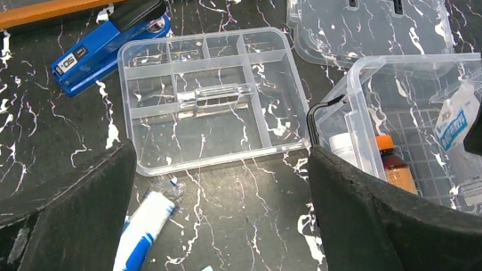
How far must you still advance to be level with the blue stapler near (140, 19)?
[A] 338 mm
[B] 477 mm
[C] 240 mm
[C] 240 mm
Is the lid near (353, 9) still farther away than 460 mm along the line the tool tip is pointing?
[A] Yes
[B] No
[B] No
